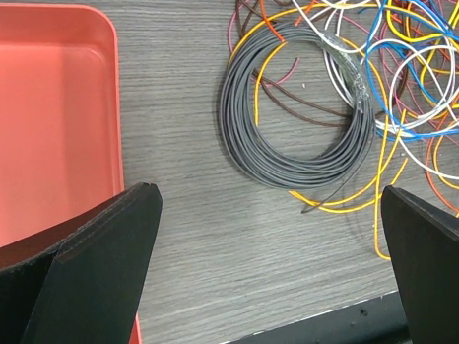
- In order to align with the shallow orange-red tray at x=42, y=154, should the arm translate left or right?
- left
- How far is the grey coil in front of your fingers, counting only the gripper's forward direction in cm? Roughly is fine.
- 8 cm
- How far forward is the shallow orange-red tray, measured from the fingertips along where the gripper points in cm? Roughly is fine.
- 6 cm
